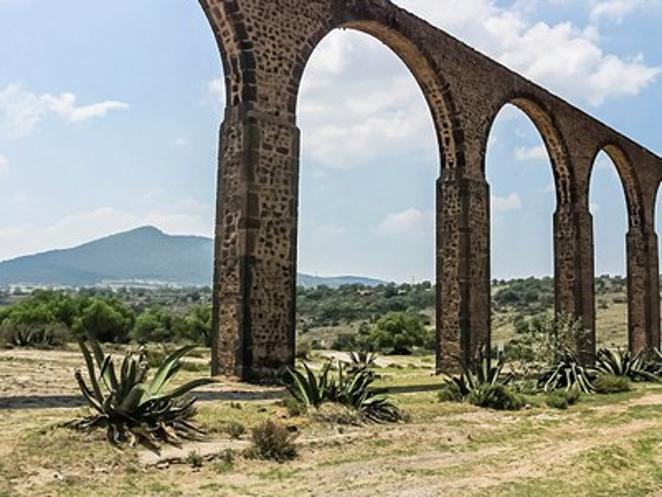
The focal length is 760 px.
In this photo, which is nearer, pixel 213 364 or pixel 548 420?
pixel 548 420

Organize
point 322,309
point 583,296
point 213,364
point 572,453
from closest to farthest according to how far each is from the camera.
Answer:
point 572,453
point 213,364
point 583,296
point 322,309

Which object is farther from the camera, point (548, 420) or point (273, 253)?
point (273, 253)

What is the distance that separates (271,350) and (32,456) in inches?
211

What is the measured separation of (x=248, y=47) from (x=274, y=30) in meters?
0.63

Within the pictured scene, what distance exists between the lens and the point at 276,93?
10900mm

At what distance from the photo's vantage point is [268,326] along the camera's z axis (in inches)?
409

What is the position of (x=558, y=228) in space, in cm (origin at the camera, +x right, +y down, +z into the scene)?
(566, -49, 1867)

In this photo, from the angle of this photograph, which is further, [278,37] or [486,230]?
[486,230]

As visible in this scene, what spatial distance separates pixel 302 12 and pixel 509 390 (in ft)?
20.5

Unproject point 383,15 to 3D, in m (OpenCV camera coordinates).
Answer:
(0.90, -3.98, 12.99)

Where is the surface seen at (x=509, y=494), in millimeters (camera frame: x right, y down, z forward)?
(1173, 1620, 4973)

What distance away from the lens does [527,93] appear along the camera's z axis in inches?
658

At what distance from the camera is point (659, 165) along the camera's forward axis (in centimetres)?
2283

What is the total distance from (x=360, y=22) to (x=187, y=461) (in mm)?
9093

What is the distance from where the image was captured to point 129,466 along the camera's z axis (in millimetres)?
5202

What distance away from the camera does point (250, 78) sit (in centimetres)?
1058

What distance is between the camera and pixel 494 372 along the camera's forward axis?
33.8 feet

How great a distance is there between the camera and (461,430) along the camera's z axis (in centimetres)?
749

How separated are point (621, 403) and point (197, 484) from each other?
23.7ft

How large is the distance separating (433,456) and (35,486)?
3.03 meters

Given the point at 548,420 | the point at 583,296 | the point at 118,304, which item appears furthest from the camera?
the point at 118,304

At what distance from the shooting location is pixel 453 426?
7.66 metres
